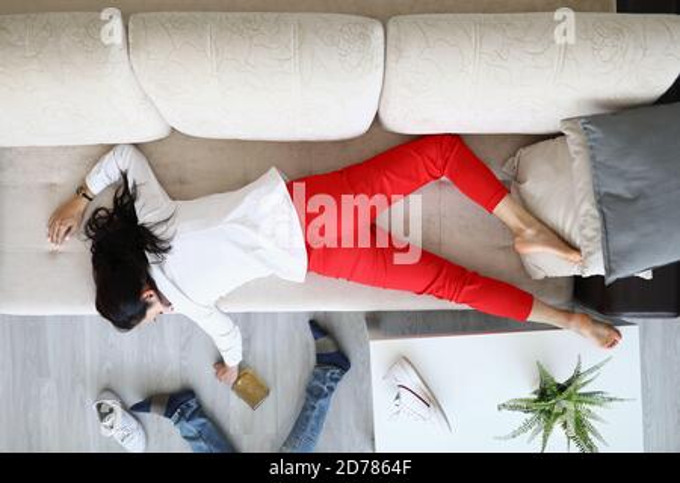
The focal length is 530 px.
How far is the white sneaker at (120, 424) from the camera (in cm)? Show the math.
Edge pixels: (96, 396), (145, 451)
Actual size across the line of sight ≈ 23.9 cm
Size in pixels = sqrt((145 - 96)^2 + (451 - 396)^2) = 74 px
Depth = focal length * actual size / size in pixels = 530 * 23.9 / 74 = 171.2 cm
